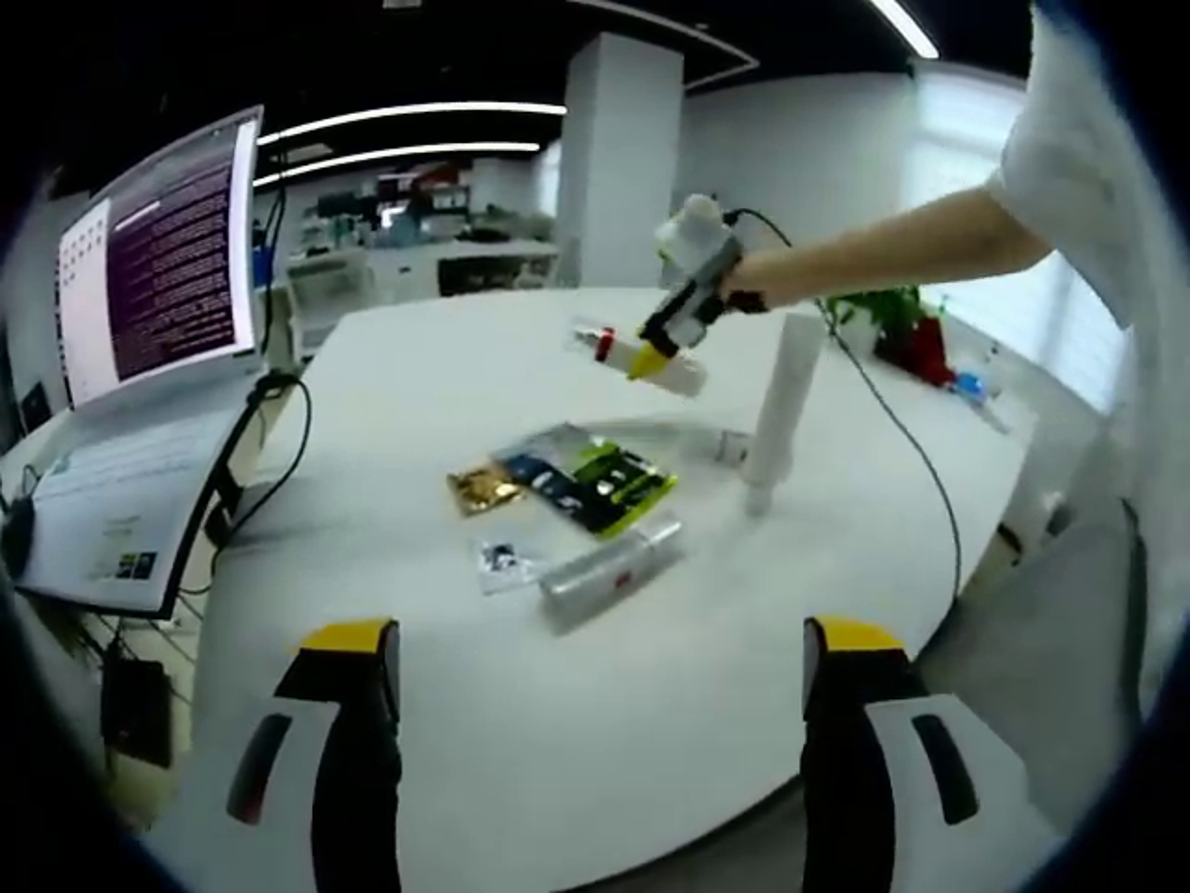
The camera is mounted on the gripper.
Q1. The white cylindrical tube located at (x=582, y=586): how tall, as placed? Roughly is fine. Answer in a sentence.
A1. It stands 3 cm high.

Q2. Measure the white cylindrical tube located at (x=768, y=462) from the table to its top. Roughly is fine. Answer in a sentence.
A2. It's 18 cm tall.

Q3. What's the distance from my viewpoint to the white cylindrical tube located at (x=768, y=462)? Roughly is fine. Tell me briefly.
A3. Looks like 33 cm.

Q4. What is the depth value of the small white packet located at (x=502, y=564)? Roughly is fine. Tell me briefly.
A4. Somewhere near 29 cm.

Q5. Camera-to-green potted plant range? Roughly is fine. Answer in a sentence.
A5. That's 81 cm.

